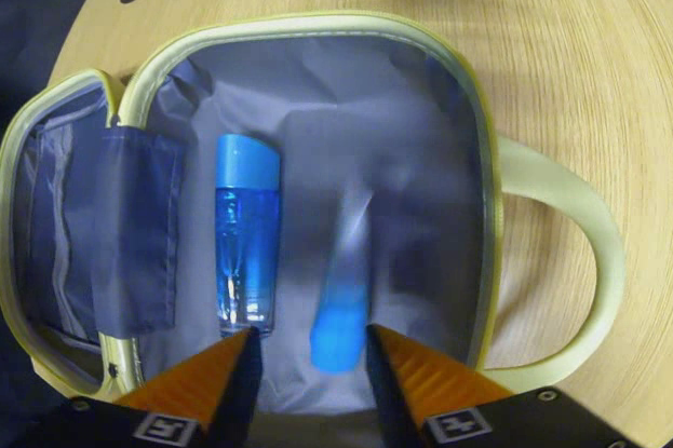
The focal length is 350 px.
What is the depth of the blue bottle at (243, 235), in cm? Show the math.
Real size ~ 3.9 cm
Opposite edges: (215, 235), (279, 235)
Size in the image = 279 - 215 = 64 px
Distance from the camera = focal length * real size / size in the image = 350 * 3.9 / 64 = 21.3 cm
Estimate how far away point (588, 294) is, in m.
0.162
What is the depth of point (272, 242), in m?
0.214
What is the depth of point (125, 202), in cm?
19.3
